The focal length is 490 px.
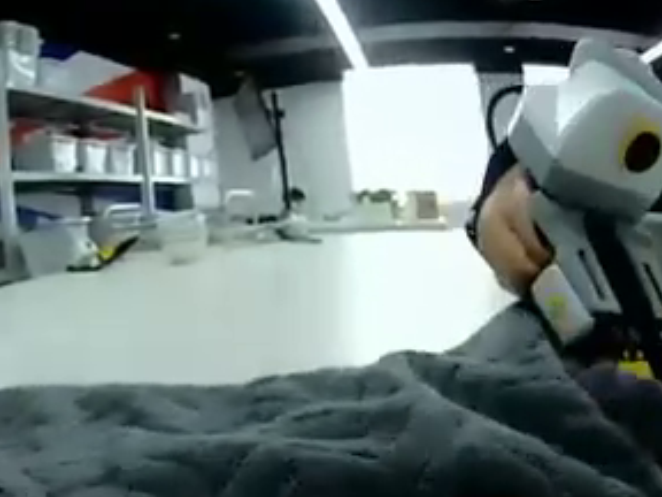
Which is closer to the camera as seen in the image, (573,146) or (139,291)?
(573,146)

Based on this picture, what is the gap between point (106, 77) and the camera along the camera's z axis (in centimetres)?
423.4

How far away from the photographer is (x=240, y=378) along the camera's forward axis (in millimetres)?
319

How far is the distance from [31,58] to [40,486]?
3.196 metres

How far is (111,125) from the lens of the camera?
3.860 m

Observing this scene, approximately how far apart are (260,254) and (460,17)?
4889 millimetres

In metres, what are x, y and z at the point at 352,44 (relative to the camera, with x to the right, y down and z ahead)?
(0.332, -2.149, 4.866)

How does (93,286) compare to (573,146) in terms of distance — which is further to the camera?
(93,286)

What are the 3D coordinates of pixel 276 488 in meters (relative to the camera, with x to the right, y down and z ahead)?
(-0.012, 0.060, 0.112)

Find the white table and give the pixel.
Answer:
(150,332)

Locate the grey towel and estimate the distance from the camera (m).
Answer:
(242, 493), 0.111 m

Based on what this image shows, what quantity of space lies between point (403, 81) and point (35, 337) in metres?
6.452

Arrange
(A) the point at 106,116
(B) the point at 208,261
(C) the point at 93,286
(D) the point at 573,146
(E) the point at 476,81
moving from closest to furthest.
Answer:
1. (D) the point at 573,146
2. (C) the point at 93,286
3. (B) the point at 208,261
4. (A) the point at 106,116
5. (E) the point at 476,81

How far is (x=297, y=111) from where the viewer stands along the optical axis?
6711mm

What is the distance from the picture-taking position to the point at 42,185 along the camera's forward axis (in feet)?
9.653

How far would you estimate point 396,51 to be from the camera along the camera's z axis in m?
5.950

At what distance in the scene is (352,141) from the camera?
6544mm

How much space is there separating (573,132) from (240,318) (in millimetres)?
394

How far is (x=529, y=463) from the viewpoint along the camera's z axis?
4.24 inches
